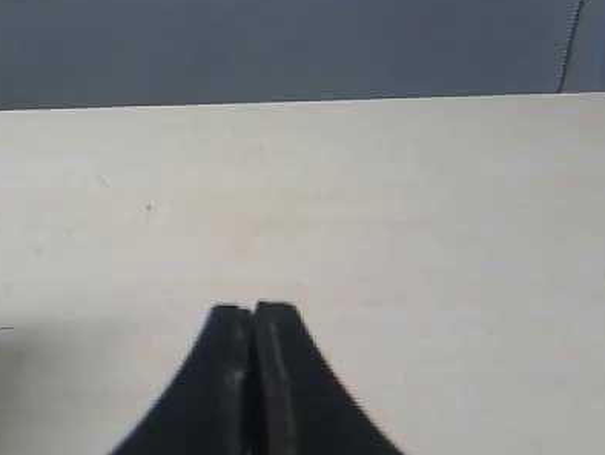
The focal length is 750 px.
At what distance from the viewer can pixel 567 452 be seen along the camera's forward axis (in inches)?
14.63

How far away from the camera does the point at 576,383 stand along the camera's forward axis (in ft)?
1.341

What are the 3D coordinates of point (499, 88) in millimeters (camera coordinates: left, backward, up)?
(-284, -1100, 201)

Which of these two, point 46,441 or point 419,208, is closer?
point 46,441

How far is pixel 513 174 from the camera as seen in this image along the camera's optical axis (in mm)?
590

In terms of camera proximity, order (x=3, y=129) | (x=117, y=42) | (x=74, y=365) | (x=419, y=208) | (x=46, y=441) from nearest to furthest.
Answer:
(x=46, y=441) → (x=74, y=365) → (x=419, y=208) → (x=3, y=129) → (x=117, y=42)

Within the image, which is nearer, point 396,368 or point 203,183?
point 396,368

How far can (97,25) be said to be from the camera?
0.931m

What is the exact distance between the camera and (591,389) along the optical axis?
0.406 metres

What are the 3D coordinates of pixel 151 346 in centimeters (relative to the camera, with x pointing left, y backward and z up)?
(8.3, -42.0, -6.5)

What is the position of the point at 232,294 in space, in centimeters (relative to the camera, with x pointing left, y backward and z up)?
(4.2, -45.8, -4.0)

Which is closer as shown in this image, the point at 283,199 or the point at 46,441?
the point at 46,441

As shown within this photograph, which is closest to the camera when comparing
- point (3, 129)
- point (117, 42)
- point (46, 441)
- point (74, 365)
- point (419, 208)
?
point (46, 441)

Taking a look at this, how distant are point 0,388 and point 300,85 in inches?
28.27

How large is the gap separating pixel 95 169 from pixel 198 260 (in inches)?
5.96

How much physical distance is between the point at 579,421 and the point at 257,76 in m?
0.721

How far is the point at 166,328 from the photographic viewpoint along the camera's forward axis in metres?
0.432

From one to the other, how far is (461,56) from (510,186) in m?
0.529

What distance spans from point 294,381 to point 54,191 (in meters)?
0.499

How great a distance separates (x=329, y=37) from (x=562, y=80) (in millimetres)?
357

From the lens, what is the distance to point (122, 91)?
991 millimetres

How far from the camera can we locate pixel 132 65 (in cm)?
97.2

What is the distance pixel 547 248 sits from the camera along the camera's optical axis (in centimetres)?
51.0
